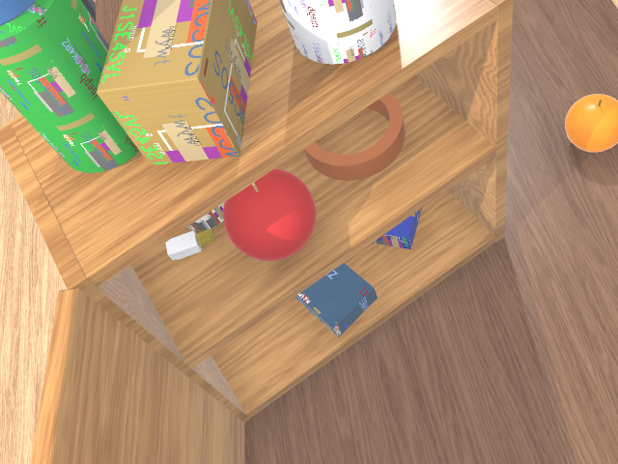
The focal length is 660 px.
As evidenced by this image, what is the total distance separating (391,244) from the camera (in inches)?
30.11

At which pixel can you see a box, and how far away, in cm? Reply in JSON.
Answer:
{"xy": [181, 76], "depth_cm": 39.1}

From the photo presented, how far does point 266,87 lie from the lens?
0.478 m

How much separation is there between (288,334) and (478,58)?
1.210ft

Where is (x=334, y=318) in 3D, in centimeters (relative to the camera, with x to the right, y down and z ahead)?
(2.8, 9.3, 71.0)

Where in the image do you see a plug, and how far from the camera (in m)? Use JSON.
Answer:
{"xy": [188, 244], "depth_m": 0.614}

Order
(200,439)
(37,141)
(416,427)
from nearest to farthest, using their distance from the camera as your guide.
(37,141) < (200,439) < (416,427)

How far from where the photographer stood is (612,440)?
0.625m

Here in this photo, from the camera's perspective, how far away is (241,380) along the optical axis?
2.396ft

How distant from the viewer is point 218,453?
2.051 ft

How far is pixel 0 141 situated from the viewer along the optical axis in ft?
1.689

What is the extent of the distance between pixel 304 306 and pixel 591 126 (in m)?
0.384

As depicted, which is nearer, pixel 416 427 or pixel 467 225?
pixel 416 427

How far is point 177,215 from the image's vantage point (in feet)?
1.439

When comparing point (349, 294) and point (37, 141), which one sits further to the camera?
point (349, 294)

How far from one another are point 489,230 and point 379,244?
126mm

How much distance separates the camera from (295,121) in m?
0.455

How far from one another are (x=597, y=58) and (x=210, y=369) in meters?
0.627

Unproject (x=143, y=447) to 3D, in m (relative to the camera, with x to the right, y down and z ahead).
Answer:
(-0.120, 0.156, 0.480)
